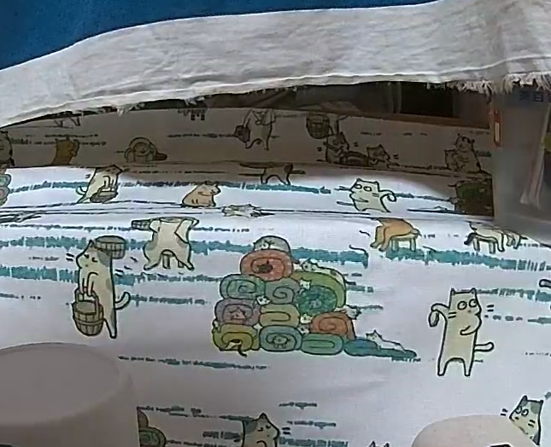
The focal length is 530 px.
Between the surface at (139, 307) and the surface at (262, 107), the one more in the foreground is the surface at (139, 307).
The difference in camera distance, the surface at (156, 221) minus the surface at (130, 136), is -0.142 m.
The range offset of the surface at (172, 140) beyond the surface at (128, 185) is 0.059 m.
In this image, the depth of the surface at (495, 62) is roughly 0.227 m.
